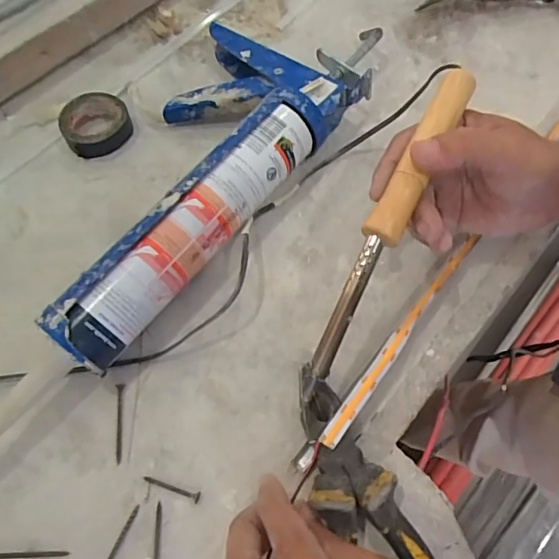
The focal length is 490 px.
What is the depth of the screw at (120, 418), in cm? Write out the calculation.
Opposite edges: (120, 383), (120, 463)
Physical span ≈ 5.1 cm
Span in pixels = 463 − 383 = 80 px
Distance from the camera = focal length × physical span / span in pixels = 490 × 5.1 / 80 = 31.2 cm
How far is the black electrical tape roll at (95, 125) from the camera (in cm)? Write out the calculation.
Opposite edges: (58, 124), (132, 125)
Physical span ≈ 6.0 cm
Span in pixels = √((132 − 58)² + (125 − 124)²) = 74 px
Distance from the camera = focal length × physical span / span in pixels = 490 × 6.0 / 74 = 39.7 cm
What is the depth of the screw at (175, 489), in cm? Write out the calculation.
Opposite edges: (143, 479), (200, 496)
Physical span ≈ 3.6 cm
Span in pixels = √((200 − 143)² + (496 − 479)²) = 59 px
Distance from the camera = focal length × physical span / span in pixels = 490 × 3.6 / 59 = 29.9 cm
